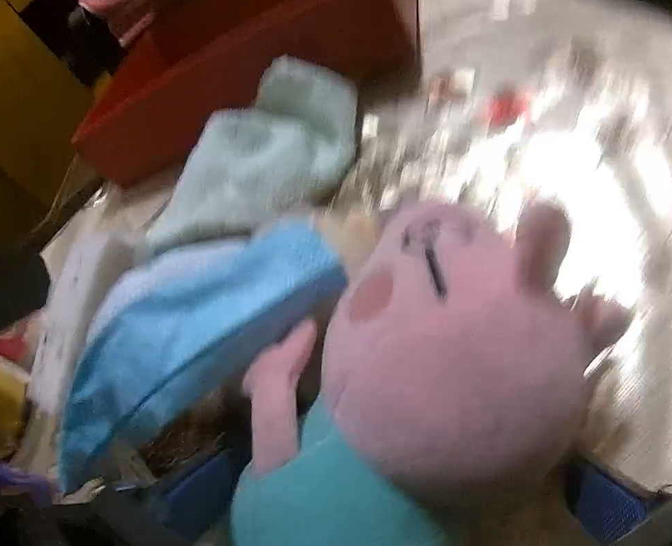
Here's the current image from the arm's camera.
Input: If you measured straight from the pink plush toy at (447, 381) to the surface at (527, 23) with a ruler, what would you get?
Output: 28.2 centimetres
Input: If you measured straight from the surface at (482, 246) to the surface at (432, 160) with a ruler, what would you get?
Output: 15.5 centimetres
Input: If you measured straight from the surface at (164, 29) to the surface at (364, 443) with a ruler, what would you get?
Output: 50.5 centimetres
